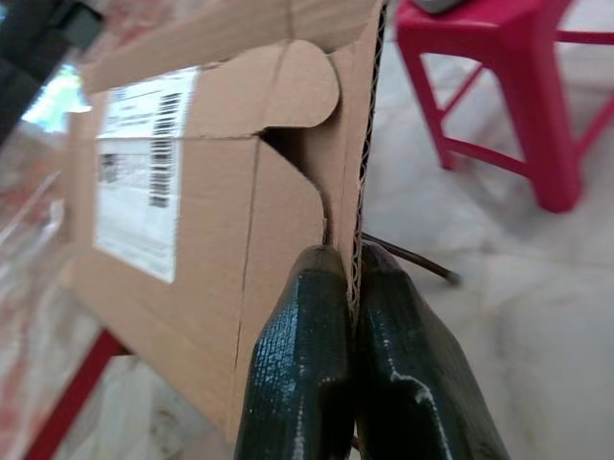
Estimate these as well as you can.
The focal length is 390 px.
How far away does the spot at pixel (x=16, y=362) sit from the point where this was shot? Answer in centimeters. Answer in JSON.
=> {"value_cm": 31.7}
Range to the spot at pixel (x=167, y=286)? Answer in centimeters. Answer in JSON.
=> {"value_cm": 15.2}
Say the depth of the spot at pixel (x=105, y=262). Answer in centimeters. Answer in JSON.
=> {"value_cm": 19.5}
Can you tell how far the spot at pixel (x=447, y=191) is from the camera? Answer in centimeters. Answer in JSON.
=> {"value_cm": 88.6}
